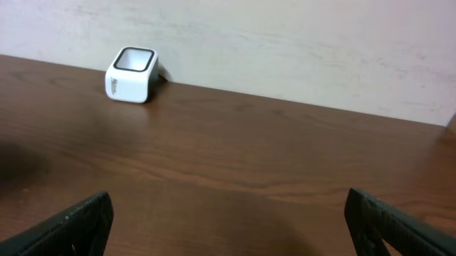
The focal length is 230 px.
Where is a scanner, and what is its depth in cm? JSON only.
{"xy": [132, 75], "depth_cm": 44.5}
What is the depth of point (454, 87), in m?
0.56
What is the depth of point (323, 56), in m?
0.55
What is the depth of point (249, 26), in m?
0.53
